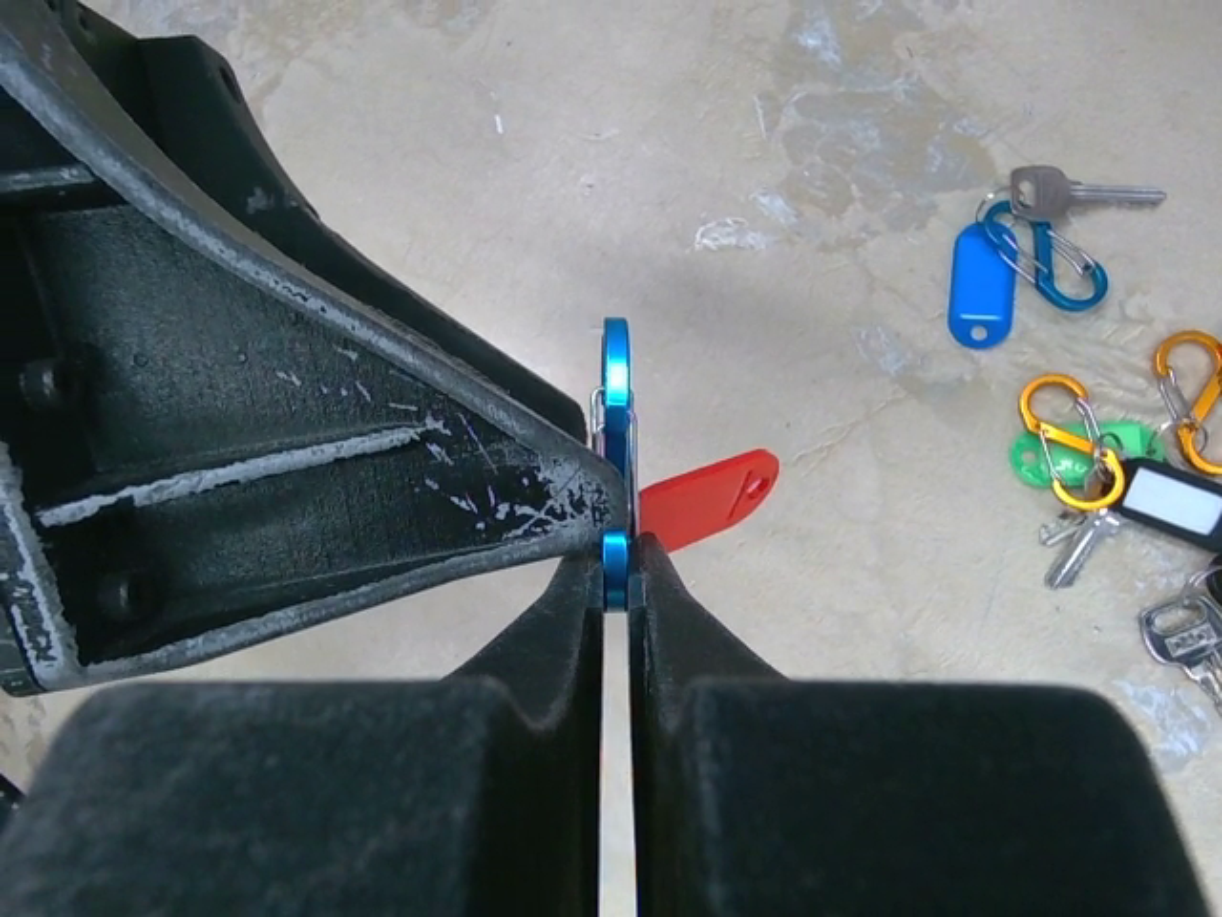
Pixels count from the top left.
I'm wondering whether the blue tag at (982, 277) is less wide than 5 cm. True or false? True
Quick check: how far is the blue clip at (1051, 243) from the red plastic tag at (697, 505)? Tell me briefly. Roughly 20.0 cm.
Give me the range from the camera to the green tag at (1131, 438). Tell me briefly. The green tag at (1131, 438) sits about 26.0 cm away.
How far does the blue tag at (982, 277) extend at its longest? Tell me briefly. My estimate is 4.3 cm.
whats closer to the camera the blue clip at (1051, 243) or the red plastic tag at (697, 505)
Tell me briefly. The red plastic tag is closer to the camera.
